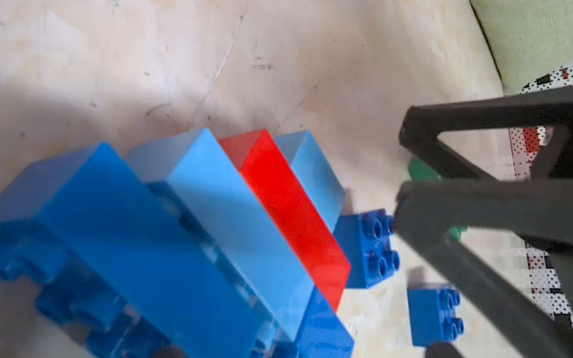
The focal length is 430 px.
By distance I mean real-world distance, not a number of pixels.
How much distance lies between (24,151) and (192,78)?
62 mm

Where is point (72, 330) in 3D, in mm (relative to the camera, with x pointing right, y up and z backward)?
(-53, -34, -116)

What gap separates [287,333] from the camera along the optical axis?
0.133m

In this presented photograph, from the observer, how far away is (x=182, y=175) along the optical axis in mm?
107

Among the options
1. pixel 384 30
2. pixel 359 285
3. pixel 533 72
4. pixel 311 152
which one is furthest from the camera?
pixel 533 72

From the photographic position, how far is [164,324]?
0.101 metres

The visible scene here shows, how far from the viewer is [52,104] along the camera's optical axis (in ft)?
0.378

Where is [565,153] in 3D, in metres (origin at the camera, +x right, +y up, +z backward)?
(0.106, 0.010, -0.162)

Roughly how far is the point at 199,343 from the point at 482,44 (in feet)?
2.112

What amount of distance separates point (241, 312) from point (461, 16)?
52.3 cm

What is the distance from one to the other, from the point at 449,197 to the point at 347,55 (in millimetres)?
158

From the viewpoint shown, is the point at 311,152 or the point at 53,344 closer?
the point at 53,344

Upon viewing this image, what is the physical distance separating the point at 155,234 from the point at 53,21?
6.4cm

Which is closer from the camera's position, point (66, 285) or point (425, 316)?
point (66, 285)

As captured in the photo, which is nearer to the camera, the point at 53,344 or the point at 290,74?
the point at 53,344

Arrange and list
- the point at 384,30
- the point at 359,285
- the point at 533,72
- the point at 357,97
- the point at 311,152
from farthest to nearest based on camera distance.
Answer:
the point at 533,72, the point at 384,30, the point at 357,97, the point at 359,285, the point at 311,152

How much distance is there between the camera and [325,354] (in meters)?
0.148

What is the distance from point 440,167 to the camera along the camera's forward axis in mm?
177

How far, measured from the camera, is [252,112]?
0.591ft

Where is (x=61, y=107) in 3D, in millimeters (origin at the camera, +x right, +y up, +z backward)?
(-60, 19, -117)

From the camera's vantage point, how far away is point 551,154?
0.168 metres

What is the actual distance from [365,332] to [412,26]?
24.7cm

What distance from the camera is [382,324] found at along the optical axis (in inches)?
9.93
